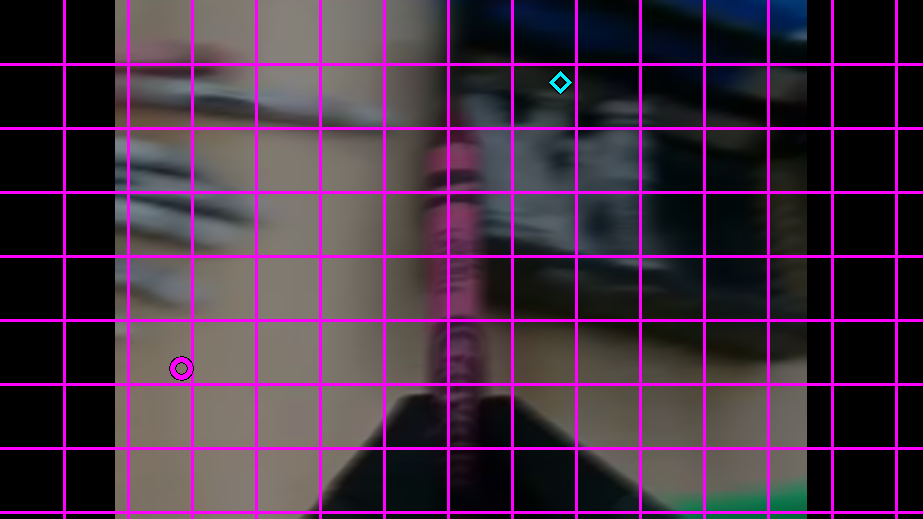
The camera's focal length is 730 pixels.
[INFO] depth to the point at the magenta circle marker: 19cm.
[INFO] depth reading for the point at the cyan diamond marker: 27cm.
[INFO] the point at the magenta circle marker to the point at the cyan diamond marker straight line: 16cm.
